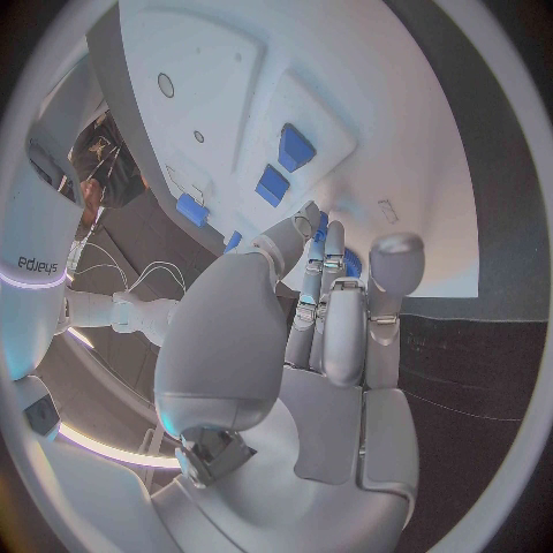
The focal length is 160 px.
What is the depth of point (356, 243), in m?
0.149
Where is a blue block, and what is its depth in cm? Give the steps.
Location: (294, 150)
Opposite edges: (281, 139), (305, 163)
Apparent size = √((305 - 281)² + (163 - 139)²) = 34 px
Real size ≈ 1.8 cm
Depth = focal length · real size / apparent size = 160 · 1.8 / 34 = 8.5 cm
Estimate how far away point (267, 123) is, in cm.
8.3
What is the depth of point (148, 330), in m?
0.345
